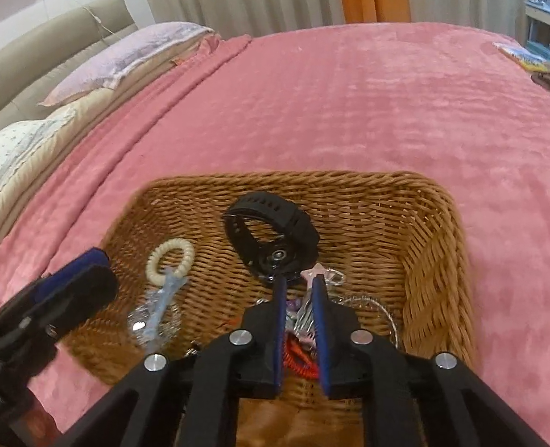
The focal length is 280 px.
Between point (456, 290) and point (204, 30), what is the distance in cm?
140.1

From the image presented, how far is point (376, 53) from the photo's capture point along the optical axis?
0.556 meters

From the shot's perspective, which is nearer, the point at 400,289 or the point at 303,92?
the point at 400,289

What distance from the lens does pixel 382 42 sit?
62.7cm

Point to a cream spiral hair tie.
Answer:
[168, 261]

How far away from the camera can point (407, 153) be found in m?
0.279

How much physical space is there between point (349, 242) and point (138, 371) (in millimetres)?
177

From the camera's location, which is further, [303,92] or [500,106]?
[303,92]

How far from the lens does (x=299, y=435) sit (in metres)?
0.125

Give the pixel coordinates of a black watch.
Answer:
(273, 227)

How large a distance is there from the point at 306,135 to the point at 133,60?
782 mm

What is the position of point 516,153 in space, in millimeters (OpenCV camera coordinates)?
(292, -85, 231)

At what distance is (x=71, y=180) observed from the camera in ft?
1.603

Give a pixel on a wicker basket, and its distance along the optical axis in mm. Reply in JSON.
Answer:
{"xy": [430, 223], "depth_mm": 160}

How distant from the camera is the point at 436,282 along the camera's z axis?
13.4 centimetres

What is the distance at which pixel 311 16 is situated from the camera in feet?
4.476

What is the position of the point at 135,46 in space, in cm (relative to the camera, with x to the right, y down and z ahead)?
(-52.8, -63.5, 75.6)

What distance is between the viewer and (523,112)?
0.278 meters

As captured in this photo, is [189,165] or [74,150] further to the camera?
[74,150]

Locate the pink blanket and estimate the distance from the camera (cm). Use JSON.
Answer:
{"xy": [389, 116], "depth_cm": 33.9}

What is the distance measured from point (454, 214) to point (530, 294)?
107 mm
